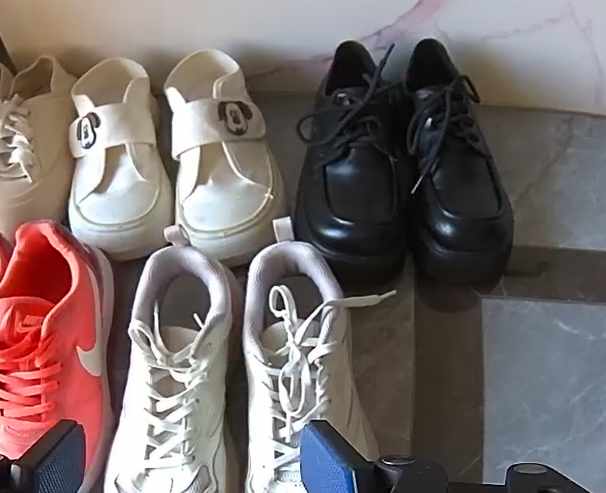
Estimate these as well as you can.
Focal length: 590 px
[request] Camera-wise, the point at x=200, y=40 or the point at x=261, y=257, which is closer?
1. the point at x=261, y=257 2. the point at x=200, y=40
[reply] 1. the point at x=261, y=257
[request] Out of the point at x=433, y=64 and the point at x=486, y=361, which one is the farther away?
1. the point at x=486, y=361 2. the point at x=433, y=64
[reply] 2. the point at x=433, y=64
[request] Between the point at x=156, y=110 and the point at x=336, y=255, which is nearer the lens?
1. the point at x=336, y=255 2. the point at x=156, y=110
[reply] 1. the point at x=336, y=255
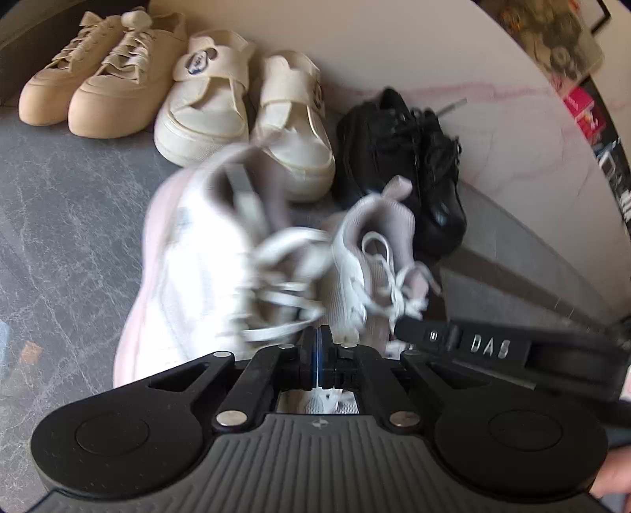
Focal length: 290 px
[request] Camera-wise, the point at x=546, y=308 or the point at x=76, y=247, which is closer?
1. the point at x=76, y=247 2. the point at x=546, y=308
[reply] 1. the point at x=76, y=247
[request] Out of the point at x=521, y=187 and the point at x=354, y=433, which one is the farther away?
1. the point at x=354, y=433 2. the point at x=521, y=187
[reply] 2. the point at x=521, y=187
[request] Between the point at x=271, y=29 and the point at x=396, y=379, which is nearer the lens?
1. the point at x=271, y=29 2. the point at x=396, y=379
[reply] 2. the point at x=396, y=379
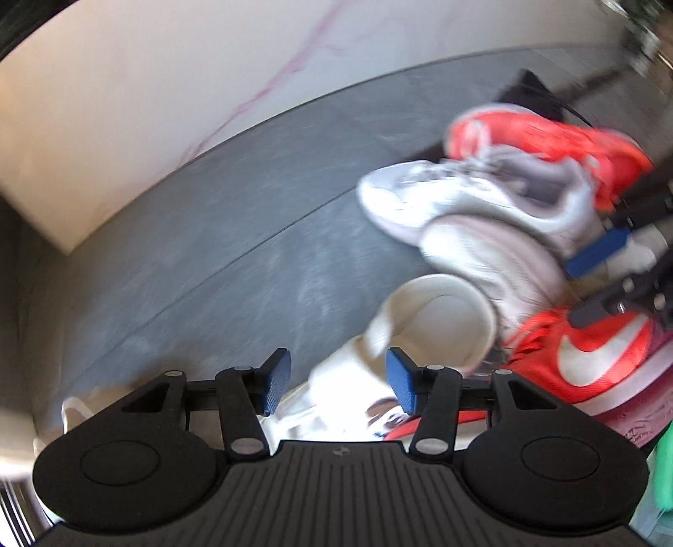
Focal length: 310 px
[request] Out of the point at x=87, y=178 and the point at x=463, y=262, which one is the farther away?
1. the point at x=87, y=178 2. the point at x=463, y=262
[reply] 1. the point at x=87, y=178
[request] Between the point at x=235, y=413 and the point at x=117, y=68, which is nearer the lens?
1. the point at x=235, y=413 2. the point at x=117, y=68
[reply] 1. the point at x=235, y=413
